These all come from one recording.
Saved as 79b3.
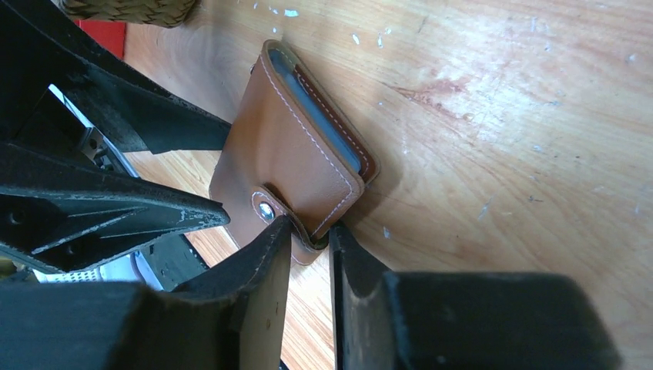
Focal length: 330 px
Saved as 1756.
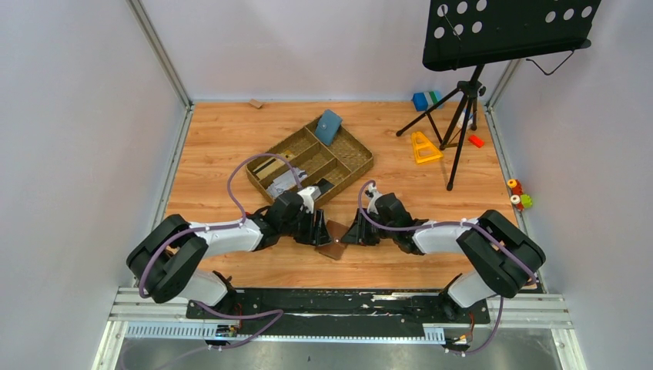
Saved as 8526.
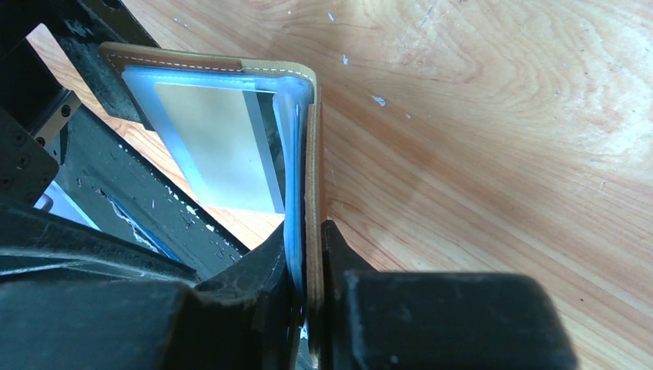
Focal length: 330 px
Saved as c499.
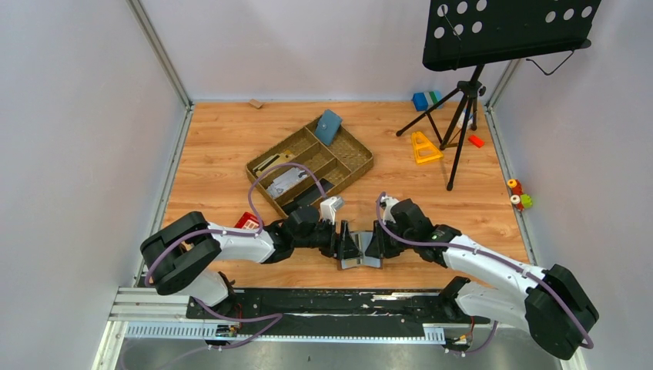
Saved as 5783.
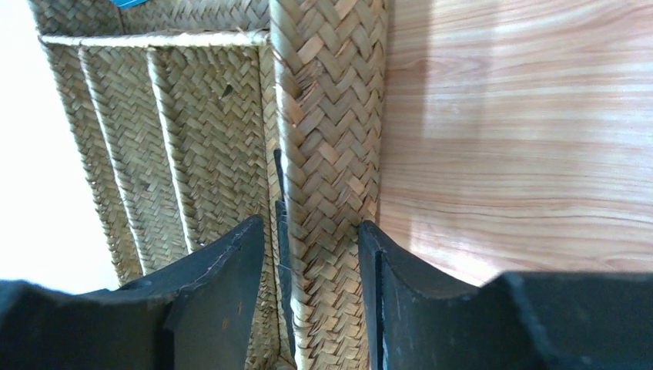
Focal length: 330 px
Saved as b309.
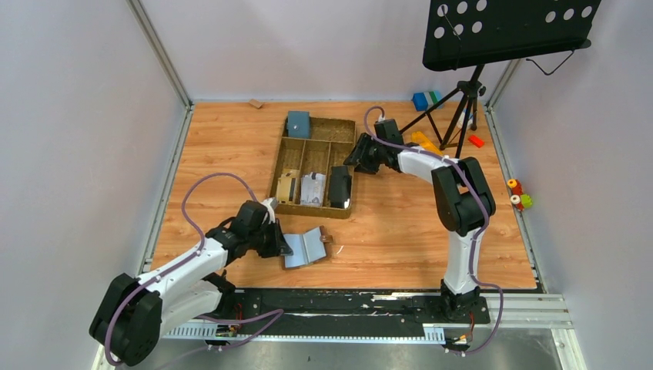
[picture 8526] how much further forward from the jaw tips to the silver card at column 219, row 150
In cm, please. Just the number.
2.1
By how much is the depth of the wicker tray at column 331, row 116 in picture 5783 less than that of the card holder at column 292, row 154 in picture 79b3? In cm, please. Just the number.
2.1
